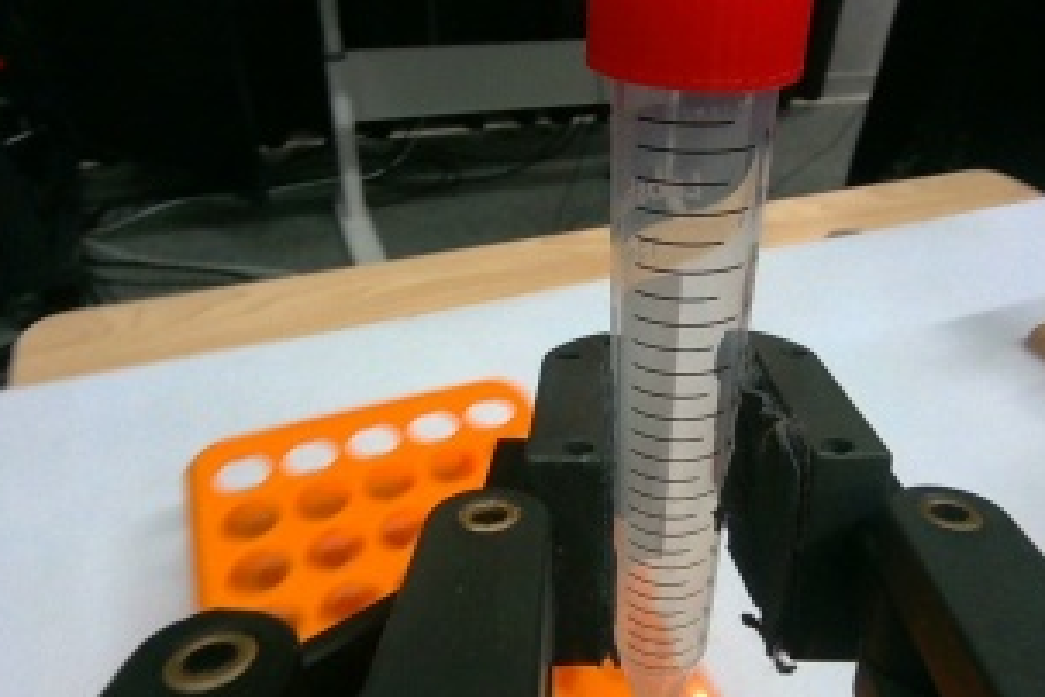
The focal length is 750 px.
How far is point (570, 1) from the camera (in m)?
2.028
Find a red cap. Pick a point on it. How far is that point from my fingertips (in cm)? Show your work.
Where the fingertips would meet: at (667, 423), depth ~ 11.4 cm
Red cap: at (698, 18), depth ~ 6.1 cm
Forward = object depth - fingertip depth = 6.1 - 11.4 = -5.3 cm
Right of the fingertips ~ -0.2 cm
Down from the fingertips ~ -3.6 cm
Distance = sqrt(forward**2 + right**2 + down**2) = sqrt((-5.3)**2 + (-0.2)**2 + (-3.6)**2) = 6.4 cm
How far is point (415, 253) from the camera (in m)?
1.691
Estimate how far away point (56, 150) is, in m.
1.583
